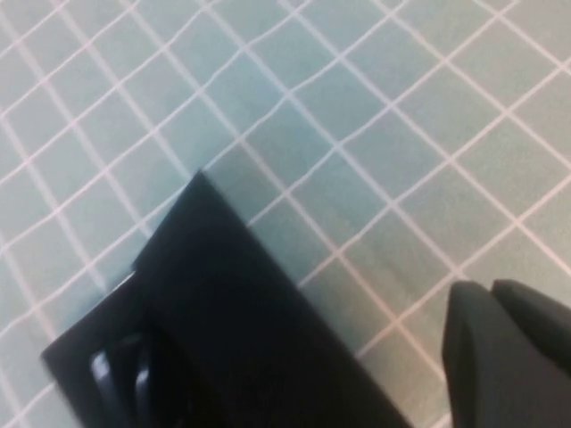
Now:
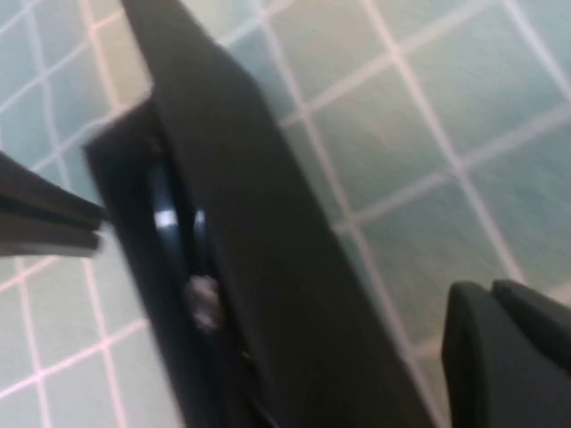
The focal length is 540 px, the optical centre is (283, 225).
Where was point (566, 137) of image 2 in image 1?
[343, 272]
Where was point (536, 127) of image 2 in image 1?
[325, 268]
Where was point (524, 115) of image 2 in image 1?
[317, 261]
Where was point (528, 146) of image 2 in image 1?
[323, 281]
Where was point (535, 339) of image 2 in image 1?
on the gripper
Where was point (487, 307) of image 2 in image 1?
on the gripper
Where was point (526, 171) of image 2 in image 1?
[326, 297]
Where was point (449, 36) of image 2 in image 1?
[261, 216]
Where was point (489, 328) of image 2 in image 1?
on the gripper
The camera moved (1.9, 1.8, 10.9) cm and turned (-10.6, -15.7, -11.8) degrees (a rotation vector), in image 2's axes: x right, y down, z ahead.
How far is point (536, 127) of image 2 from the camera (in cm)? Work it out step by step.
Match in image 1: (325, 268)
Lens distortion: small
Without the rotation = (325, 268) rotated by (10.6, 15.7, 11.8) degrees = (481, 192)
Disparity in y = 192 - 127 = 65 px
Pixels from centre = 192 - 225 = -33 px
Depth = (focal length * move down - pixels from centre * move ahead) / disparity = (540 * 1.8 - (-33) * 10.9) / 65 = (972 - (-359.7)) / 65 = 1331.7 / 65 = 20.5 cm
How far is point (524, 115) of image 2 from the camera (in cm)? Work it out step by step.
Match in image 1: (317, 261)
Lens distortion: small
Without the rotation = (317, 261) rotated by (10.6, 15.7, 11.8) degrees = (474, 183)
Disparity in y = 183 - 115 = 68 px
Pixels from centre = 183 - 225 = -42 px
Depth = (focal length * move down - pixels from centre * move ahead) / disparity = (540 * 1.8 - (-42) * 10.9) / 68 = (972 - (-457.8)) / 68 = 1429.8 / 68 = 21.0 cm
